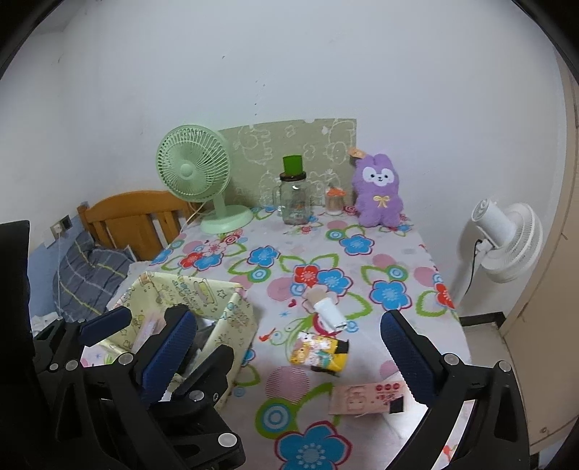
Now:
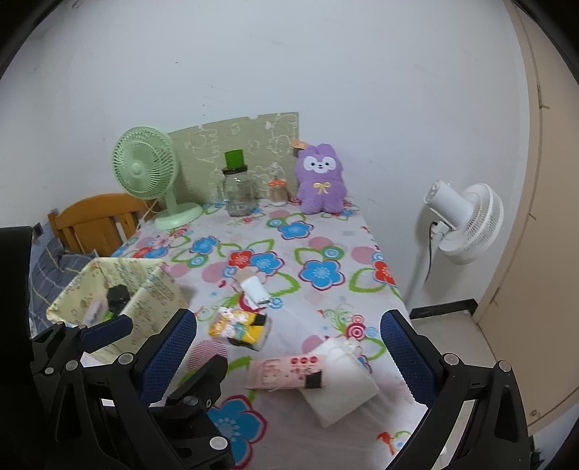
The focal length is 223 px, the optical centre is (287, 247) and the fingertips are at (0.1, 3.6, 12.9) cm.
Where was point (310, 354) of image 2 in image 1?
[391, 381]
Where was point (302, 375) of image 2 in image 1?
[387, 401]
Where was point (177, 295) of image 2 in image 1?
[250, 319]
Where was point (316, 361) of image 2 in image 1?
[398, 387]
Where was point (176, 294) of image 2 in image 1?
[249, 318]
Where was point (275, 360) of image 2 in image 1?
[360, 387]
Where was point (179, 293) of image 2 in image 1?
[252, 317]
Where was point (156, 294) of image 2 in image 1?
[234, 322]
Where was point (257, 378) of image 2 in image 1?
[341, 404]
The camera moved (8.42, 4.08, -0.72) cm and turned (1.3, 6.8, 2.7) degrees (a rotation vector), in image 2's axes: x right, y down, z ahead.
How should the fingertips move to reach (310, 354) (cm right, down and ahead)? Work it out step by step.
Same point in image 1: (391, 381)
Lens distortion: too large to triangulate
Depth by eye: about 22.9 cm
Right of the camera: about 2.5 cm
Down from the camera: about 12.0 cm
From the fingertips = (right, down, depth) - fingertips = (2.5, 12.0, 22.9) - (0.1, 3.6, 12.9) = (2.4, 8.4, 10.0) cm
Between the fingers? no
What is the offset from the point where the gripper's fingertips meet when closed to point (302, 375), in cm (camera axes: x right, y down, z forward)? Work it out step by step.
Same point in image 1: (387, 401)
Lens distortion: too large to triangulate
Depth by eye: about 20.8 cm
Right of the camera: about 1.5 cm
Down from the camera: about 13.6 cm
From the fingertips = (right, down, depth) - fingertips = (1.5, 13.6, 20.8) - (0.1, 3.6, 12.9) = (1.4, 10.0, 7.9) cm
Between the fingers? no
